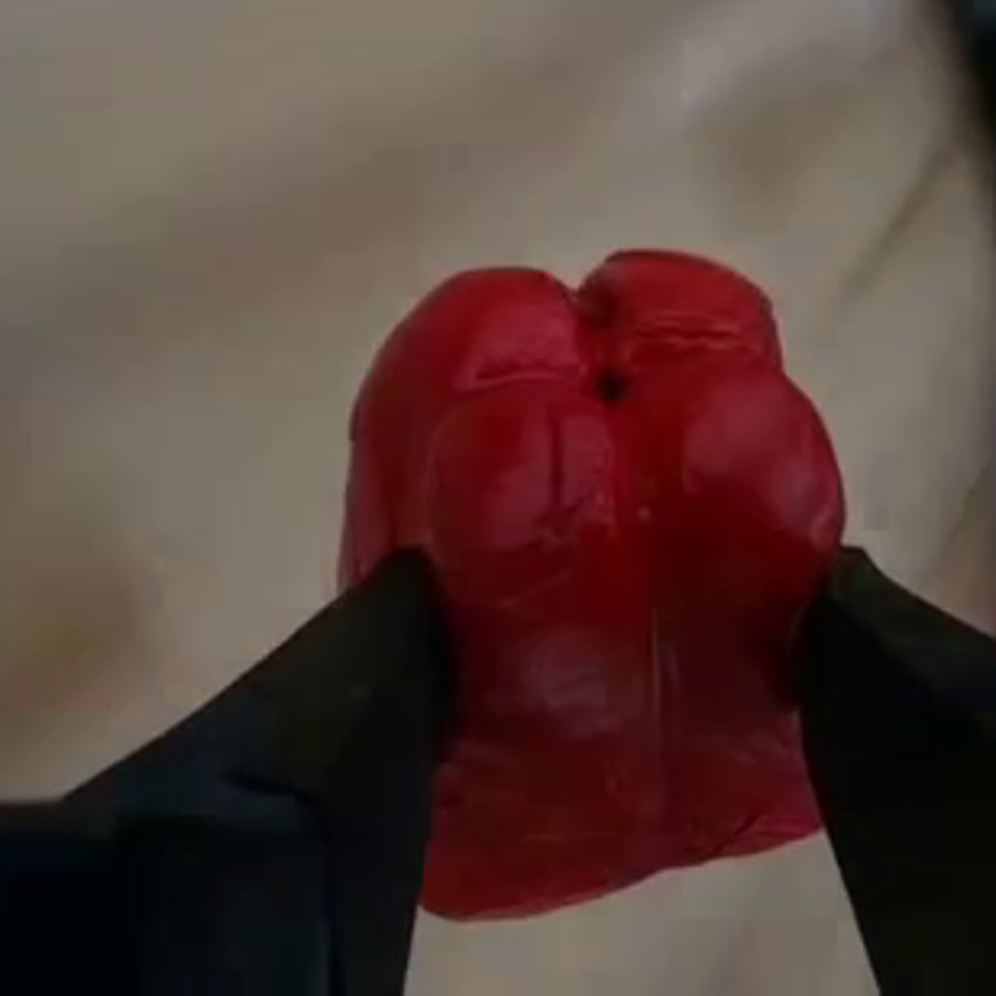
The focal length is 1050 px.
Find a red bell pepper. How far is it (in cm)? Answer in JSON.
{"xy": [596, 460], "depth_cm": 9.3}
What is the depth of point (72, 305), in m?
0.183
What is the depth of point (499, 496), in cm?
9.1
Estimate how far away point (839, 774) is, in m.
0.090
